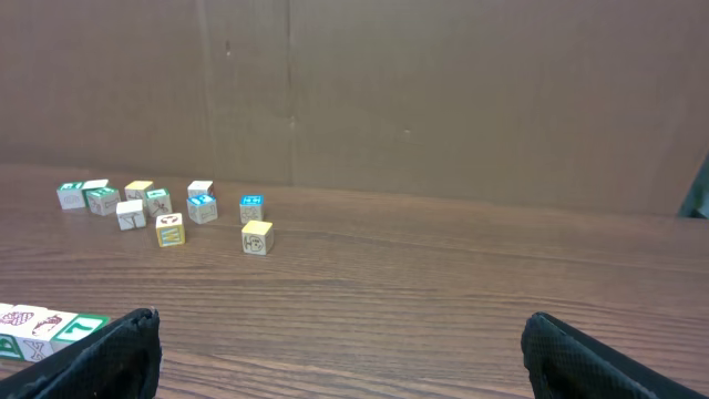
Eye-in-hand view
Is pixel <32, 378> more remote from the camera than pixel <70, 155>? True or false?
false
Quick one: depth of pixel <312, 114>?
Maybe 0.595 m.
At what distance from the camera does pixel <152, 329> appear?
It's 0.091 m away.
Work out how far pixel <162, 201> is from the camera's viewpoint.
Pixel <162, 201> sits about 0.518 m away.
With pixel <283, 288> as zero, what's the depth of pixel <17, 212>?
Pixel <17, 212> is 0.128 m farther back.
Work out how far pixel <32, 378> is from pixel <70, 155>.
Best guess: 0.815 m.
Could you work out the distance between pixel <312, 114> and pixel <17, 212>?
They're about 0.459 m apart.
